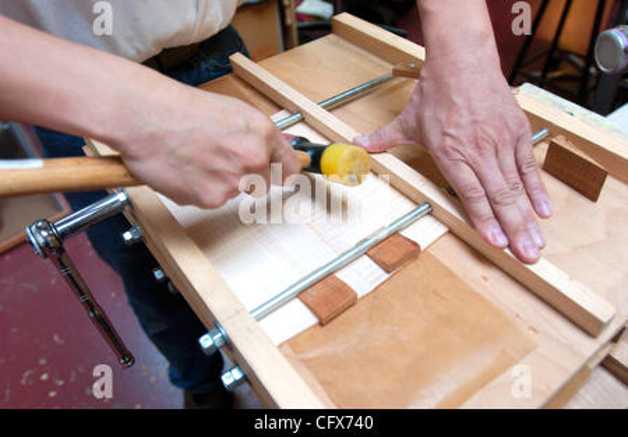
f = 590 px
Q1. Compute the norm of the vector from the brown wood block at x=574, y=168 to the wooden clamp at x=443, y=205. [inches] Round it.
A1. Around 5 inches

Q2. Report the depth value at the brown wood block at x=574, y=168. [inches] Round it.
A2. Around 21 inches

